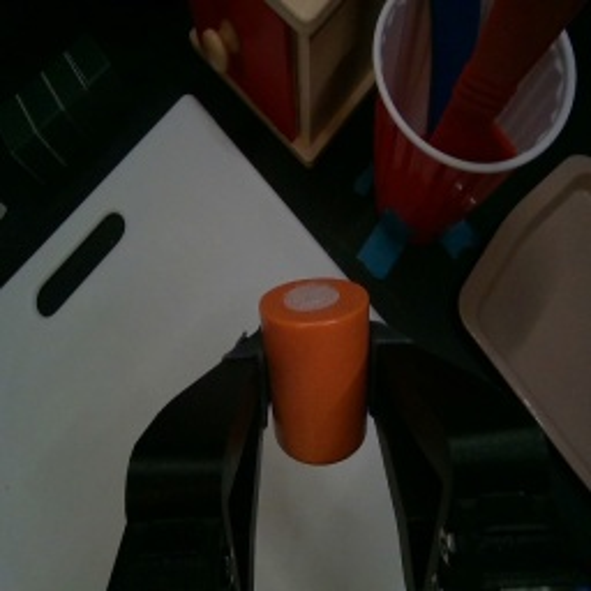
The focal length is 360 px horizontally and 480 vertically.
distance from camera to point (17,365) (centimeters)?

24.4 cm

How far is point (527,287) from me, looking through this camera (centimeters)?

26.1 cm

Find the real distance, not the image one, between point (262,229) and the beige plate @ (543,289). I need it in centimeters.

20.6 cm

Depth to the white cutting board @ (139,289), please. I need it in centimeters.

25.4 cm

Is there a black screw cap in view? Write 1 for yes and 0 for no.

0

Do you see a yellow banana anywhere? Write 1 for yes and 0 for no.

0

